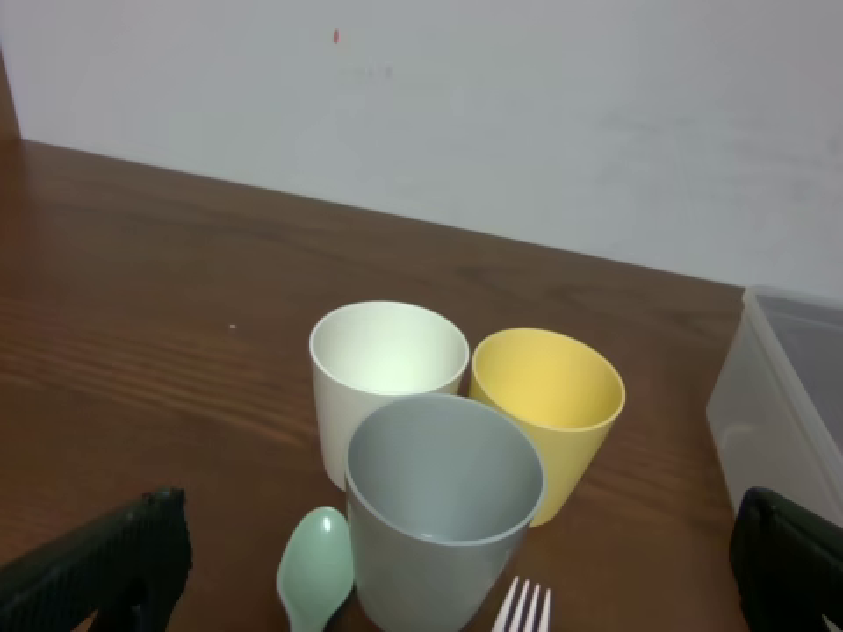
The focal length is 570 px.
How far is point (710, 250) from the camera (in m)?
0.600
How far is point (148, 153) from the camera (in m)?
0.631
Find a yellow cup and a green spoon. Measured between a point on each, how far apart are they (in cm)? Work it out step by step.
Yellow cup: at (545, 378), depth: about 31.7 cm
Green spoon: at (315, 569), depth: about 25.5 cm
Gap in the image plane: about 13.8 cm
Depth gap = 31.7 - 25.5 = 6.2 cm
Total distance = sqrt(gap in the image plane^2 + depth gap^2) = sqrt(13.8^2 + 6.2^2) = 15.1 cm
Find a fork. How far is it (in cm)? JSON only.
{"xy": [506, 606], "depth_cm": 25.8}
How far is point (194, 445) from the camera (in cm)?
31.2
